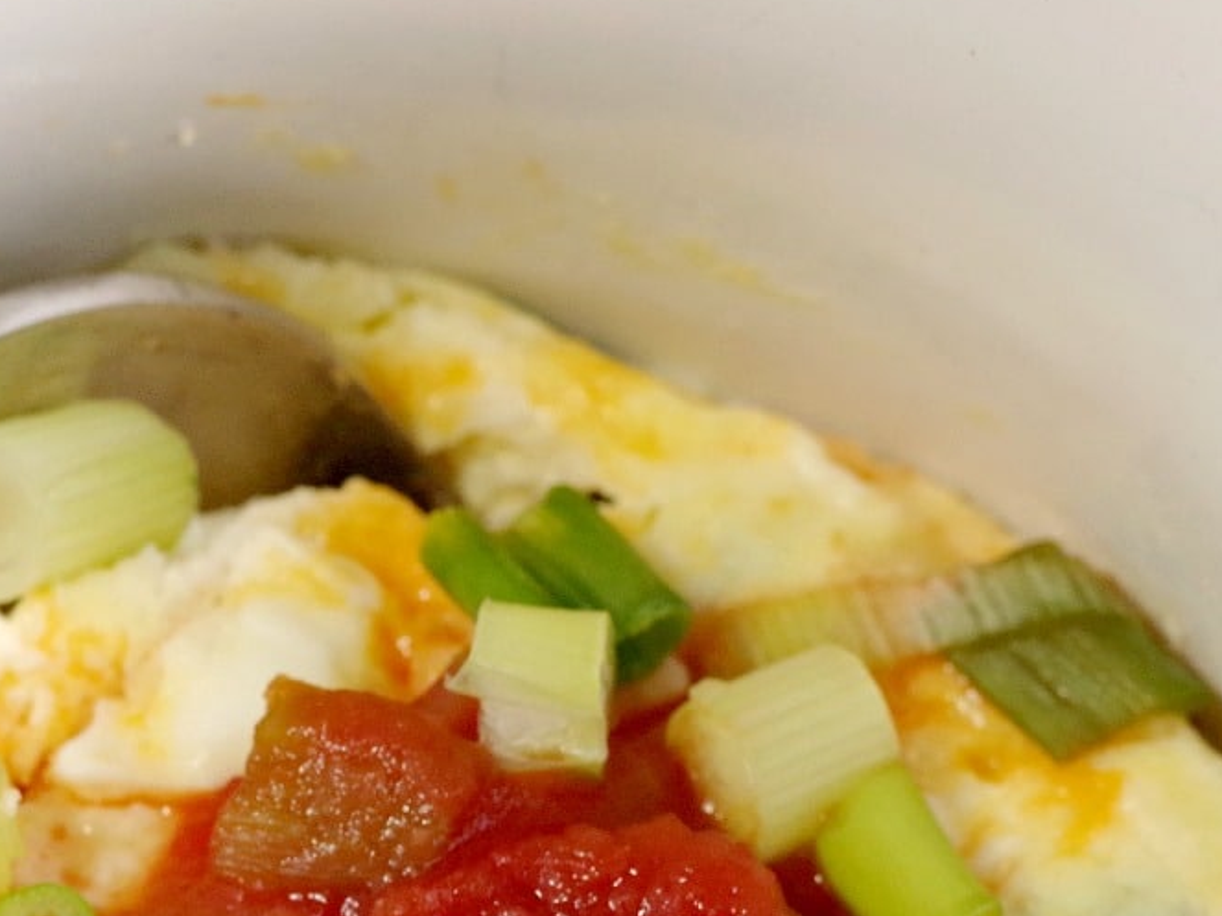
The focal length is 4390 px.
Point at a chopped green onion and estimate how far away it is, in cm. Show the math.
Position in the image: (911, 612)
Edges: (706, 642), (1110, 585)
Apparent size = √((1110 − 706)² + (642 − 585)²) = 408 px
True size ≈ 1.6 cm
Distance = focal length × true size ÷ apparent size = 4390 × 1.6 ÷ 408 = 17.2 cm
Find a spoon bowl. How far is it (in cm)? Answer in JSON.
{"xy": [63, 360], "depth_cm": 17.6}
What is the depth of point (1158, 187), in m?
0.164
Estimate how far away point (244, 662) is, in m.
0.171
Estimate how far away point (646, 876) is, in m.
0.161
